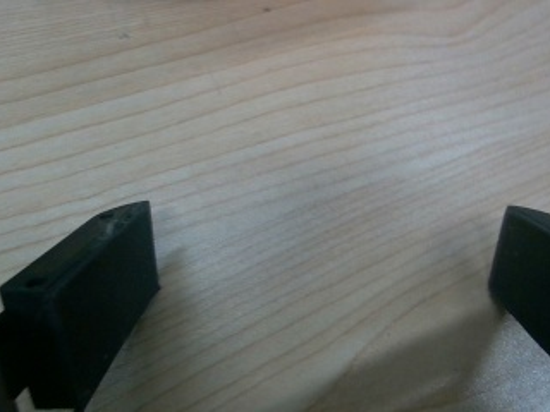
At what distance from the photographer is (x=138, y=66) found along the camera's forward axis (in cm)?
13.7

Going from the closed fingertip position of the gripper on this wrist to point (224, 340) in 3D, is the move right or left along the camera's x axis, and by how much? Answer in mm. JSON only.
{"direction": "left", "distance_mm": 27}

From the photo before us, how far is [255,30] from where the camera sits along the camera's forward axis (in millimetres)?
143

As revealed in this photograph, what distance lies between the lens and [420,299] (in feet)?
0.320

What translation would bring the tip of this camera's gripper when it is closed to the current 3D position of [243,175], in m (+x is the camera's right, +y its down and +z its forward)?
(-0.024, -0.017, 0.003)

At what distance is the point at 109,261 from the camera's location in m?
0.073

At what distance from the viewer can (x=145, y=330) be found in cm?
9.7

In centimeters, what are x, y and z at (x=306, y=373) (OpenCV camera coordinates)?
(0.8, 4.1, 9.1)

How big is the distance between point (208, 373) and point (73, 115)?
3.78 inches

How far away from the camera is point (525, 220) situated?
76 millimetres

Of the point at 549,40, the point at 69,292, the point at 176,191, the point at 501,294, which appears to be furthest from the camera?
the point at 549,40

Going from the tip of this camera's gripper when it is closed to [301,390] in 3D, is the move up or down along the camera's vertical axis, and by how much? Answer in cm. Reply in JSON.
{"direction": "down", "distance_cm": 3.7}

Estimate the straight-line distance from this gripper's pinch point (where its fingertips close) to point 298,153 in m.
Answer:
0.026

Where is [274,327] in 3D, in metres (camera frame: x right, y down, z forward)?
(0.000, 0.031, 0.096)

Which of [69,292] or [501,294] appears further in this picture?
[501,294]

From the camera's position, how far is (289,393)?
3.52 inches

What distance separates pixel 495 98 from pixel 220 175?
0.319 feet

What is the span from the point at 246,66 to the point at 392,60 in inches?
2.09

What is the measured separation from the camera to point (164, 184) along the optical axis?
0.380 ft

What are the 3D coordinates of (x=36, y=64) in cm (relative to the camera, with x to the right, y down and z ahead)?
(-8.7, -5.2, 13.9)

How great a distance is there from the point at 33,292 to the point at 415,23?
0.493 feet

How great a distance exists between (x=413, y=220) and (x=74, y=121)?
0.114 metres

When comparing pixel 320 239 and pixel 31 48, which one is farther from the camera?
pixel 31 48

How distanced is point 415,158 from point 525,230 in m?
0.045

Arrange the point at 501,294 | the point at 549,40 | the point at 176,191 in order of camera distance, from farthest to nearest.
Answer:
the point at 549,40
the point at 176,191
the point at 501,294

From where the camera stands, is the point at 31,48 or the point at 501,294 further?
the point at 31,48

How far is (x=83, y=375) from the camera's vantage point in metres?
0.065
